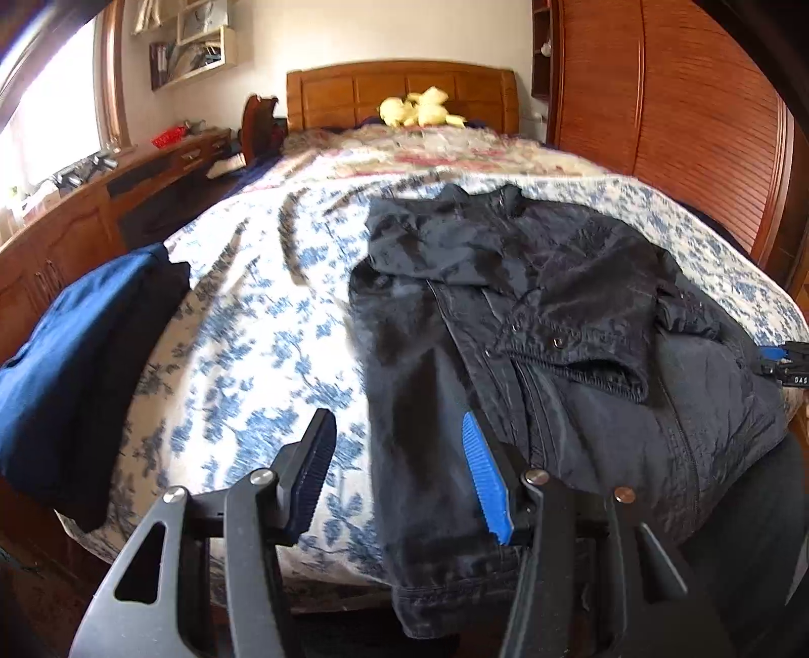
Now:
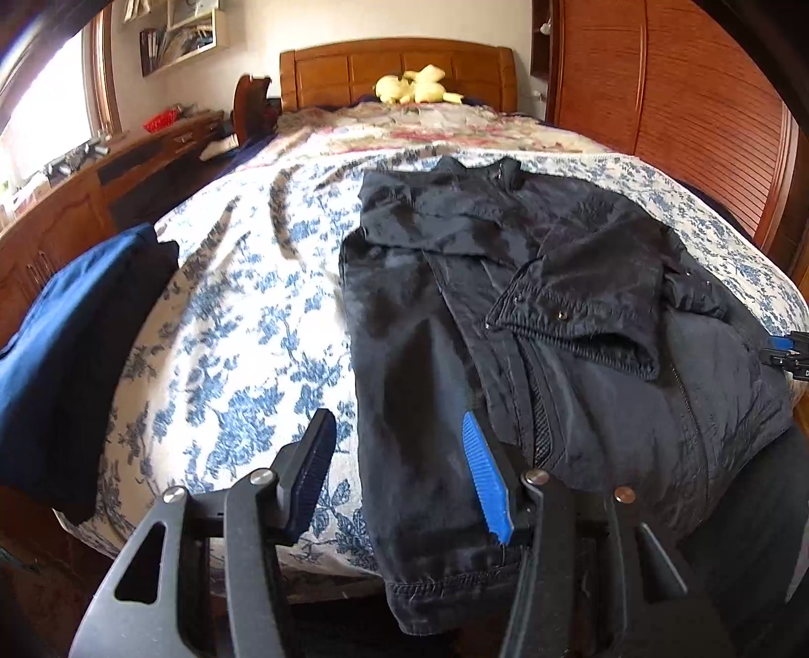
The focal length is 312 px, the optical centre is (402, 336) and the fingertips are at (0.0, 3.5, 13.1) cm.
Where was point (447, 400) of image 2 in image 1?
[450, 421]
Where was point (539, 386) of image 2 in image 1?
[535, 410]
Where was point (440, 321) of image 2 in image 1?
[444, 350]
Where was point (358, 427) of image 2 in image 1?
[369, 448]
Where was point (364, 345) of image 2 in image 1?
[375, 373]
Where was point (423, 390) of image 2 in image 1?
[428, 414]
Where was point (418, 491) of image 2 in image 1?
[423, 502]
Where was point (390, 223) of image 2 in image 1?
[396, 252]
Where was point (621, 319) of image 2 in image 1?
[613, 345]
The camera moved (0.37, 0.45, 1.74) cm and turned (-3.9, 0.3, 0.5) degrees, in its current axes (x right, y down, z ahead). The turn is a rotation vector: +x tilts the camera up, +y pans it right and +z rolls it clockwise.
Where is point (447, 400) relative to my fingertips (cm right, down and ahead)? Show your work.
In image 1: (450, 421)
Lens distortion: small
Without the rotation = (450, 421) rotated by (3.9, -0.3, -0.5) degrees = (448, 398)
Shift in y = 398 - 400 = -2 px, too small to triangulate
Depth by eye ~ 16.9 cm
Right of the camera = (x - centre x) * depth / focal length = (447 - 402) * 16.9 / 312 = 2.4 cm
Down from the camera = (y - centre y) * depth / focal length = (400 - 336) * 16.9 / 312 = 3.5 cm
Offset = (right, down, depth) - fingertips = (2.4, 3.5, 16.9) - (0.0, 3.5, 13.1) = (2.4, 0.0, 3.8) cm
Is that point where the fingertips would close? no
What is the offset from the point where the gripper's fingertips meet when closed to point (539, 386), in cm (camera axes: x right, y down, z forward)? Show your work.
In image 1: (535, 410)
Lens distortion: small
Without the rotation = (535, 410) rotated by (3.9, -0.3, -0.5) degrees = (532, 387)
Shift in x = 532 - 539 = -7 px, too small to triangulate
Depth by eye ~ 17.3 cm
Right of the camera ~ 8.3 cm
Down from the camera ~ 3.0 cm
Offset = (right, down, depth) - fingertips = (8.3, 3.0, 17.3) - (0.0, 3.5, 13.1) = (8.3, -0.5, 4.2) cm
Is that point where the fingertips would close? no
